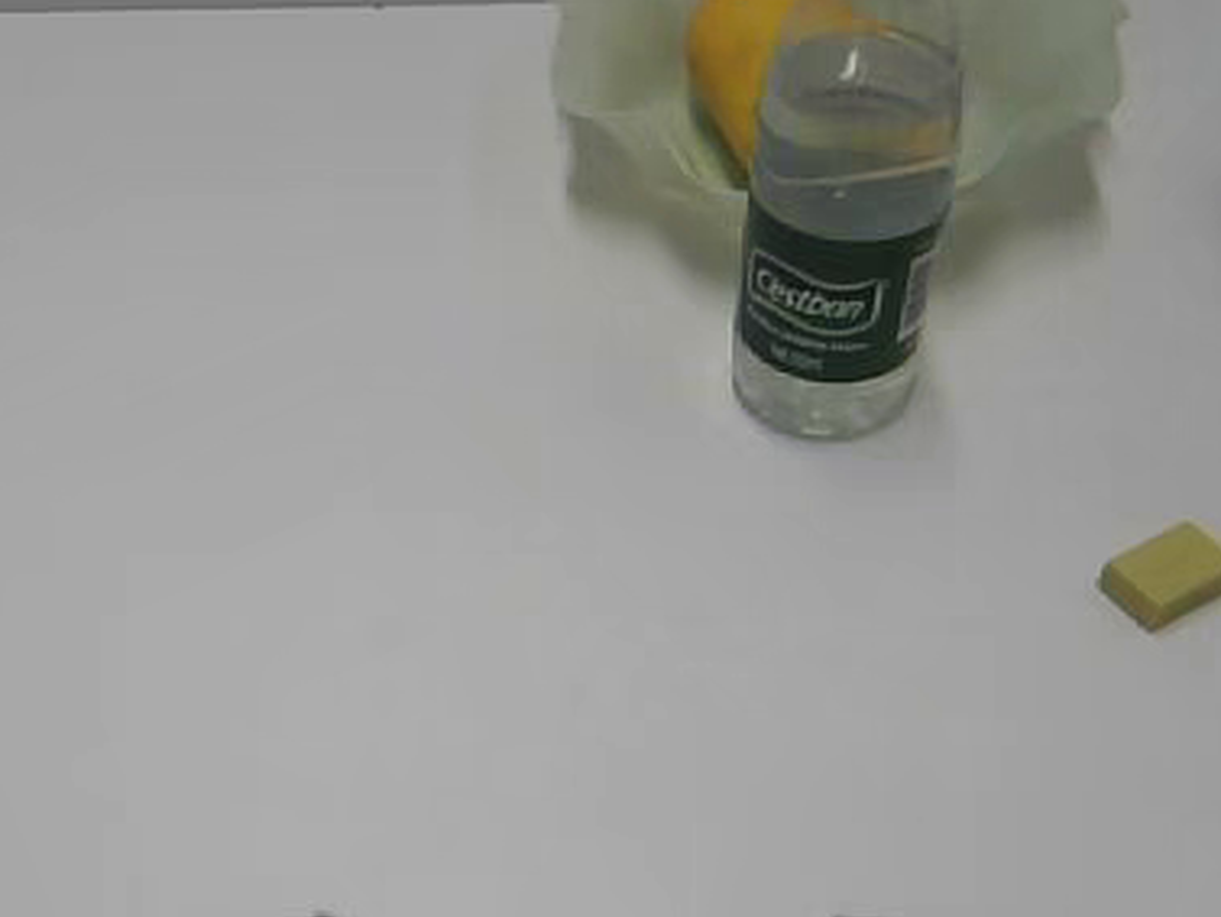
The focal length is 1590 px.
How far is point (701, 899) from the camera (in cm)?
39.5
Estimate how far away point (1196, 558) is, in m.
0.453
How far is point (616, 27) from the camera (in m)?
0.598
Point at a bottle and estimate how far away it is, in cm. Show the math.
Position in the image: (853, 166)
Opposite edges: (754, 150), (954, 172)
Size in pixels = sqrt((954 - 754)^2 + (172 - 150)^2) = 201 px
True size ≈ 5.6 cm
Distance = focal length * true size / size in pixels = 1590 * 5.6 / 201 = 44.3 cm
